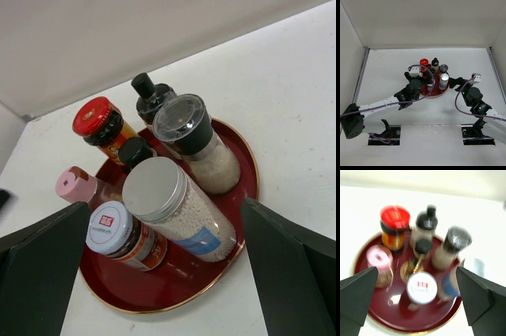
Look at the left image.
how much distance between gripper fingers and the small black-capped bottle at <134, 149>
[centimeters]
About 20 centimeters.
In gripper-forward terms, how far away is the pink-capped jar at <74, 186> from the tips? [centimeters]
About 14 centimeters.
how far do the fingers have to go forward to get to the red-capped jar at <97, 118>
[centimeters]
About 21 centimeters.
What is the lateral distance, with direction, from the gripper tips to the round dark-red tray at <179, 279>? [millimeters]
13 millimeters to the right.
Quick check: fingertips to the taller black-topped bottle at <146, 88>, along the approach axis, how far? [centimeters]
About 22 centimeters.
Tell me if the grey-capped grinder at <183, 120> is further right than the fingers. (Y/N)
Y.
